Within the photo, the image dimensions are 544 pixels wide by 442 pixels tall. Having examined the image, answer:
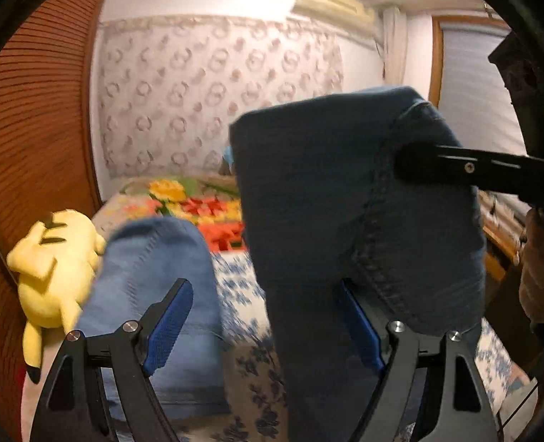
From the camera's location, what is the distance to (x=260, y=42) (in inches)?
56.99

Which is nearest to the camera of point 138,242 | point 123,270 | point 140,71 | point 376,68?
point 123,270

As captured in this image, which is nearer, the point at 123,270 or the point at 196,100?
the point at 123,270

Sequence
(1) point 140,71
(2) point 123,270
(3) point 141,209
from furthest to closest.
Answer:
(1) point 140,71
(3) point 141,209
(2) point 123,270

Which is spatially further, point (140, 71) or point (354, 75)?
point (354, 75)

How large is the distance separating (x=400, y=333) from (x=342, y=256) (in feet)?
0.151

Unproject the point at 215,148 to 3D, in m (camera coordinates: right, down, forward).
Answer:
(-0.493, -0.639, 1.847)

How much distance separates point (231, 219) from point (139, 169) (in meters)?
1.352

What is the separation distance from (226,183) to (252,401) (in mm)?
1218

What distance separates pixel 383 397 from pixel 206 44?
2.075m

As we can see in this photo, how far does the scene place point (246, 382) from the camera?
189 mm

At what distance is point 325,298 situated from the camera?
0.107 m

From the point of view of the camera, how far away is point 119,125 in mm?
1452

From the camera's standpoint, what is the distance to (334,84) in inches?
69.92

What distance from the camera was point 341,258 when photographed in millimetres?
101

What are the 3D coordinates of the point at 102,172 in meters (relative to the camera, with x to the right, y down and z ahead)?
(-1.570, -0.468, 1.583)

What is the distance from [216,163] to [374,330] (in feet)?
6.541

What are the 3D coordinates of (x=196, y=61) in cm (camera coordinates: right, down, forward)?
(-60.3, -132.3, 140.4)

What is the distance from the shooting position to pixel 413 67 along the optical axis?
4.563 ft

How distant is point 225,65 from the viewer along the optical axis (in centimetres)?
149.6

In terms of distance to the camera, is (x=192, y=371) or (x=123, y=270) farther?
(x=123, y=270)

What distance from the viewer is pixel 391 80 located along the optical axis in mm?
1570

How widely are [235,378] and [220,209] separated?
87.5cm
